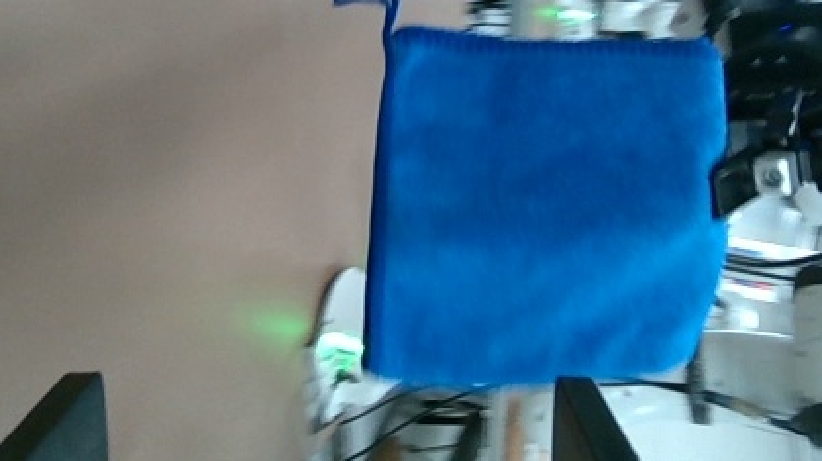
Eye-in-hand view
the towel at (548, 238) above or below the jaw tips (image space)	above
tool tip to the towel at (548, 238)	17.3 cm
